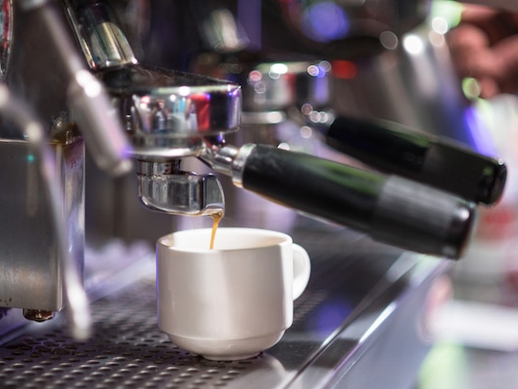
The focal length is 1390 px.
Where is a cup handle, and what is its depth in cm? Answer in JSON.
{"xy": [300, 270], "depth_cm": 74.8}
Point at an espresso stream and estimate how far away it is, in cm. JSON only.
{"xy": [214, 228], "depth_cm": 71.7}
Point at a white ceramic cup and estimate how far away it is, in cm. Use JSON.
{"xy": [229, 290], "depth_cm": 68.3}
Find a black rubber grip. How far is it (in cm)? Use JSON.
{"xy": [362, 200], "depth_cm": 62.5}
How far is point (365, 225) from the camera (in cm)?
62.6
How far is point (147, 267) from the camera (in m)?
0.924
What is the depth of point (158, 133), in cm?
61.7
